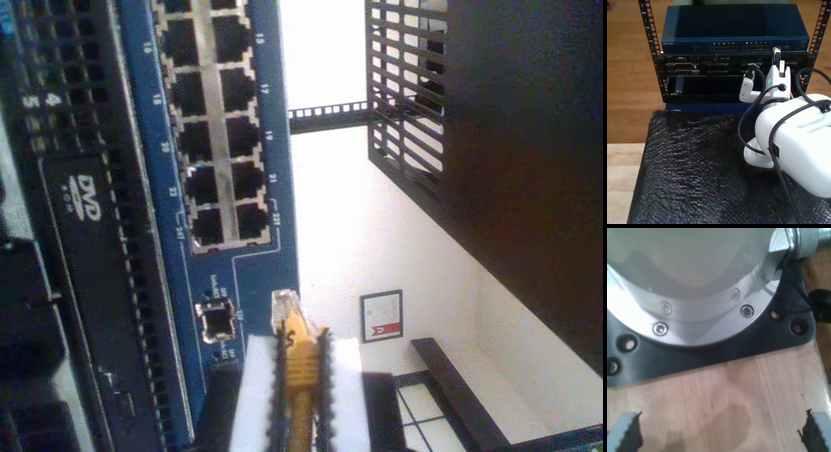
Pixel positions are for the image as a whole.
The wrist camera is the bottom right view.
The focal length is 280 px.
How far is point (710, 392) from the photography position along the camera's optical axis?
0.617 ft

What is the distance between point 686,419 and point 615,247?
0.135 metres

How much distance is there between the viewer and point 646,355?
0.184 metres

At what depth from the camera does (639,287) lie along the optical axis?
3.81 inches

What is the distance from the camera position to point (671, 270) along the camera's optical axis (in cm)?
8.0

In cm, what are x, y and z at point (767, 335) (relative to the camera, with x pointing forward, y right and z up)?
(18.2, 3.1, 0.3)

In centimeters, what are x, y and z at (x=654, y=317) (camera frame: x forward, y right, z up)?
(13.4, -3.0, 1.0)

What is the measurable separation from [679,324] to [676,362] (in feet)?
0.139

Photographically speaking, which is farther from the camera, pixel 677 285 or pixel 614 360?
pixel 614 360

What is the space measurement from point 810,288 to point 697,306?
0.973 meters

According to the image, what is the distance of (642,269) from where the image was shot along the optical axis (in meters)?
0.081

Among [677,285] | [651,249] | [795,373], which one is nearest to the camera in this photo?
[651,249]

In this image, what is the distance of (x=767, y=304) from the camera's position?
0.568 feet

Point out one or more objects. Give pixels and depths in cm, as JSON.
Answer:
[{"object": "round metal flange", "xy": [701, 330], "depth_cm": 15.6}, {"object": "black base plate", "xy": [702, 351], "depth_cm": 16.8}]

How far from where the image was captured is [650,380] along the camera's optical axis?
18.7 centimetres

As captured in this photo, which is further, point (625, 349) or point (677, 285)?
point (625, 349)

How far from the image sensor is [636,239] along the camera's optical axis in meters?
0.066

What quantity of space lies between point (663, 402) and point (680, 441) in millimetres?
27
